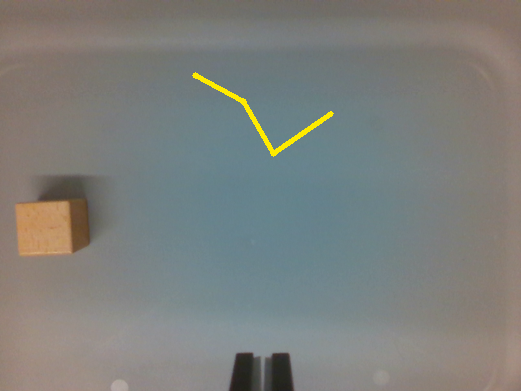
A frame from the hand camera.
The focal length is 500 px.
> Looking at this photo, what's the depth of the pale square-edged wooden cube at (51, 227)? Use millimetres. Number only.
416
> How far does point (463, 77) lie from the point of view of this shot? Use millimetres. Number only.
464
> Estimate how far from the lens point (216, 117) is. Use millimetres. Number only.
457
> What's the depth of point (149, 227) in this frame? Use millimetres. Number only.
459
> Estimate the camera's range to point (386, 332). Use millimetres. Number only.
468
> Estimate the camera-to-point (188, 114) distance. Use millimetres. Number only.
457
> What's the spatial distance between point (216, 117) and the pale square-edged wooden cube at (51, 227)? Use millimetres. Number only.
170
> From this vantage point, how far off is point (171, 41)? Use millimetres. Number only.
454
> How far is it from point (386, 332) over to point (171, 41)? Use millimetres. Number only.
333
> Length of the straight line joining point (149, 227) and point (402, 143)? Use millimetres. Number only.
247
